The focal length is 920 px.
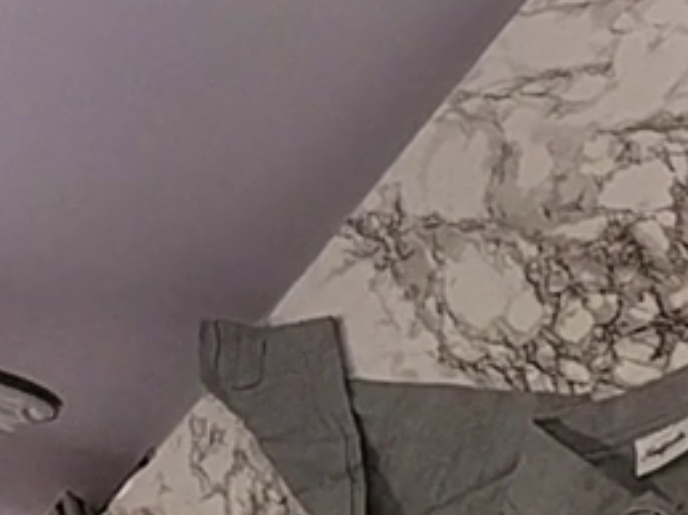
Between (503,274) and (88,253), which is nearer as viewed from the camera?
(503,274)

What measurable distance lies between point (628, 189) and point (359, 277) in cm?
23.2

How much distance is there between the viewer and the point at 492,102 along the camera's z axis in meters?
0.72

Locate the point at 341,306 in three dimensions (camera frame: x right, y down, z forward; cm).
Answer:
(-0.2, 3.7, 69.4)

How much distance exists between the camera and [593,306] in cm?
51.1

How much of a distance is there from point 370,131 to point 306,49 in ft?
0.33

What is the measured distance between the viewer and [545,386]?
504 mm

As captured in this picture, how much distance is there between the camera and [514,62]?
0.73 m

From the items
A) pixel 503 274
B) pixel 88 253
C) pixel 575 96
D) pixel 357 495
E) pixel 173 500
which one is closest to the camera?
pixel 357 495

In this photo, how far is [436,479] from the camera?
1.689 ft

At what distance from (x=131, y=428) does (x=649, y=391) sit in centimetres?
51.9

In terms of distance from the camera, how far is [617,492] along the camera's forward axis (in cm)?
40.2

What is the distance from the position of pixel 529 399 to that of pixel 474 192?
205 millimetres

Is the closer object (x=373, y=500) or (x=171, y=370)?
(x=373, y=500)

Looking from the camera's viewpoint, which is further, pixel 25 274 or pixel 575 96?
pixel 25 274

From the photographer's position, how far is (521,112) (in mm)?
679

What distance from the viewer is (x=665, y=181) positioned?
0.53 m

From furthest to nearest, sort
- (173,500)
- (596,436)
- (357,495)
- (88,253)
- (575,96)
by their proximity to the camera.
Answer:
(88,253) → (173,500) → (575,96) → (357,495) → (596,436)

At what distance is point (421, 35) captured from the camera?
2.748 ft

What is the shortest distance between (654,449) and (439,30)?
53.2 cm

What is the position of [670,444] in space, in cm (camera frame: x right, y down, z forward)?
(15.1, 9.1, 40.8)

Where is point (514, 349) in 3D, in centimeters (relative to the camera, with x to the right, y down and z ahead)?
(10.0, 5.5, 53.7)

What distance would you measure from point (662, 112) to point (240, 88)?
369 millimetres
